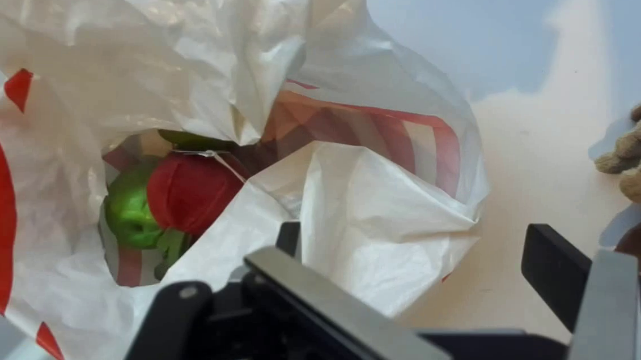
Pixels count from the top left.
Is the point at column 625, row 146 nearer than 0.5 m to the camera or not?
Yes
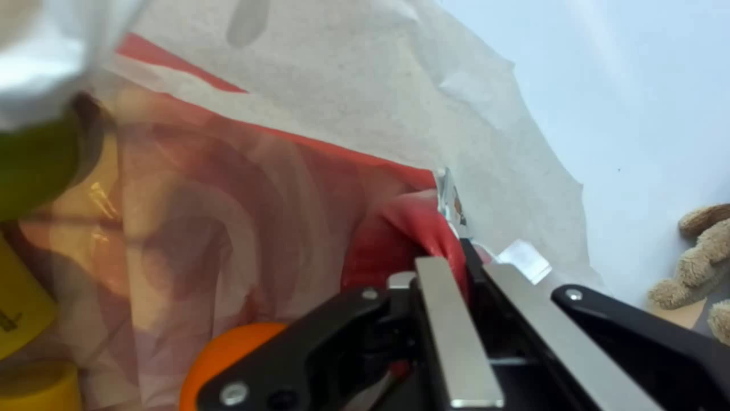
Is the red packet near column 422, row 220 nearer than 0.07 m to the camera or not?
No
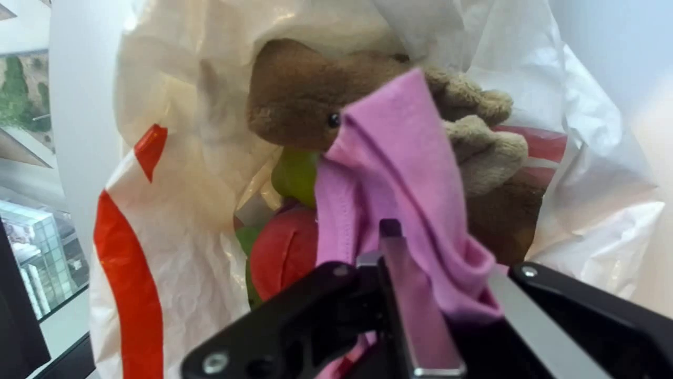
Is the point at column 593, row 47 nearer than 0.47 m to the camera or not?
Yes
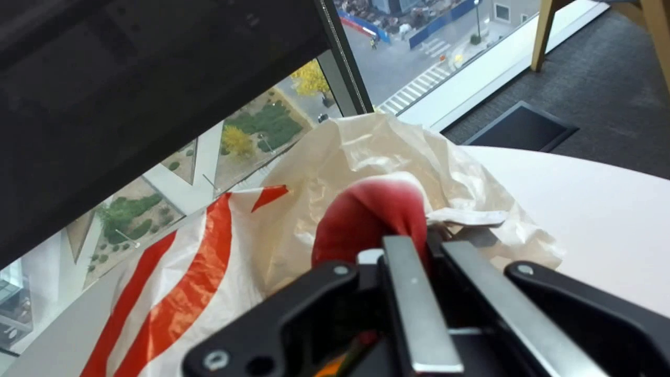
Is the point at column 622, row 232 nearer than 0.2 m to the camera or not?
No
